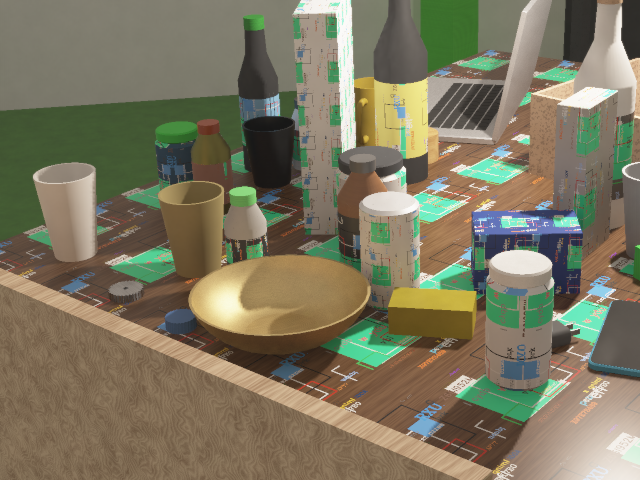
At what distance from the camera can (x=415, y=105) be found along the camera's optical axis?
1555mm

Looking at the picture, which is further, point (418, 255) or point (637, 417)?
point (418, 255)

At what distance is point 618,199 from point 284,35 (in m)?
3.41

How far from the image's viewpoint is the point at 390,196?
122.4 cm

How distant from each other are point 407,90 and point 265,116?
22.3cm

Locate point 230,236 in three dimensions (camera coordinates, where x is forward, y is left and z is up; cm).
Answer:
(125.9, 10.2, 0.4)

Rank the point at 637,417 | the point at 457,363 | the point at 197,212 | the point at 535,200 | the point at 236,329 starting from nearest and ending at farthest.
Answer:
the point at 637,417, the point at 457,363, the point at 236,329, the point at 197,212, the point at 535,200

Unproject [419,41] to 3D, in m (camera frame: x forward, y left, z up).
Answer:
(1.537, -0.138, 0.276)

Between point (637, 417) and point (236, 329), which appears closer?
point (637, 417)

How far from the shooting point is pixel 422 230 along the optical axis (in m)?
1.44

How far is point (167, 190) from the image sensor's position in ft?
4.41

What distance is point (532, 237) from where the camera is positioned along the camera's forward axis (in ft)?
4.04

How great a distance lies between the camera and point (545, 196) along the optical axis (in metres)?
1.53

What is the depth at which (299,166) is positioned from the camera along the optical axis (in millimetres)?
1673

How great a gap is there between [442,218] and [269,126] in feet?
1.05

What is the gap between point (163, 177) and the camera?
1567 mm

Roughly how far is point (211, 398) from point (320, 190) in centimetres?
63.5
